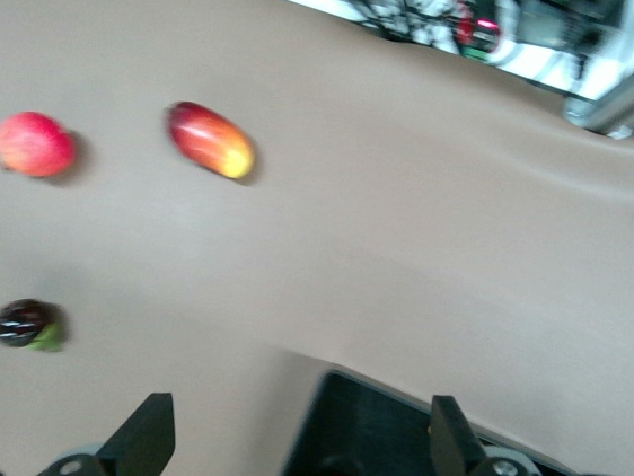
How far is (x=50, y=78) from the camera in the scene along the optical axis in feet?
2.009

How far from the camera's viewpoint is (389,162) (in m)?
0.566

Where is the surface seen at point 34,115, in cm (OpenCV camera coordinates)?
(-34.4, -14.9, 54.4)

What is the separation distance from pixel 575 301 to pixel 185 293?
49.0 centimetres

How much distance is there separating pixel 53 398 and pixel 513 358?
581mm

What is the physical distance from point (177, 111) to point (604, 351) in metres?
0.600

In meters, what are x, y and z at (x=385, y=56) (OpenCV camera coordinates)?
(0.091, -0.241, 0.586)

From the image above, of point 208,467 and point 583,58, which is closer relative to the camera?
point 208,467

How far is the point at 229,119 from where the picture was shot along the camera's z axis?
0.588m

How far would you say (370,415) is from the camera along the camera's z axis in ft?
1.721

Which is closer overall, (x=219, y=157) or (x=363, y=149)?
(x=219, y=157)

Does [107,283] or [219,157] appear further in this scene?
[107,283]

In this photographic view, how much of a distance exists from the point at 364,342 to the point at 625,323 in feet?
1.060

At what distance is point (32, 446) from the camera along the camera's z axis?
21.62 inches

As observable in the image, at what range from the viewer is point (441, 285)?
54.1 centimetres

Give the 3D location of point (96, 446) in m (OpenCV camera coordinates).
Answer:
(-0.276, 0.261, 0.543)

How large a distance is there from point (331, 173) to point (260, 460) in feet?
1.217

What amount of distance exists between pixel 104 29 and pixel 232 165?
0.942 ft

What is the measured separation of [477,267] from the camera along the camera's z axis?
54.2cm

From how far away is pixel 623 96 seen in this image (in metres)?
0.473

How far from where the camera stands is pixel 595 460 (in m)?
0.503
